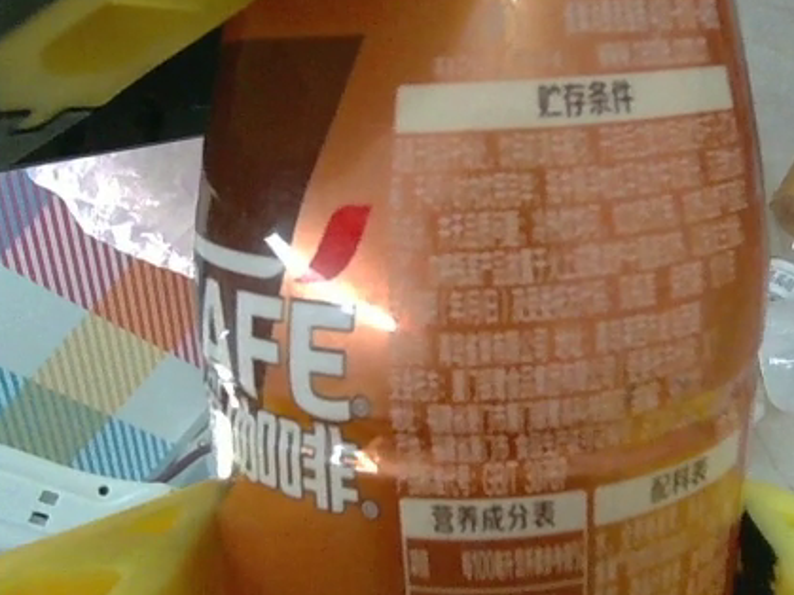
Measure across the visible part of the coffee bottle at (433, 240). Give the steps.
Real size ≈ 5.7 cm
Edge pixels: (198, 240), (764, 240)
Apparent size = 764 − 198 = 566 px
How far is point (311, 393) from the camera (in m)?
0.067
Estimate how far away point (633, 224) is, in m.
0.065
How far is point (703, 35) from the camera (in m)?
0.069
